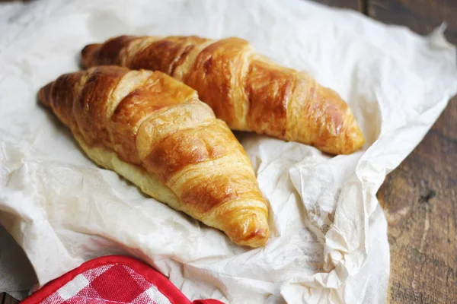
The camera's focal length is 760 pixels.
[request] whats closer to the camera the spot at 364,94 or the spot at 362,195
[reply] spot at 362,195
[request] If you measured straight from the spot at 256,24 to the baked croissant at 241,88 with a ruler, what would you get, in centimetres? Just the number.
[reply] 9.1
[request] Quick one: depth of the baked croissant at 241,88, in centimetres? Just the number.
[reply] 39.2
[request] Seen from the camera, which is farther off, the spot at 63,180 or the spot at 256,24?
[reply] spot at 256,24
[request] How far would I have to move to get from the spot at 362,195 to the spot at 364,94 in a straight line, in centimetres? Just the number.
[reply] 9.0
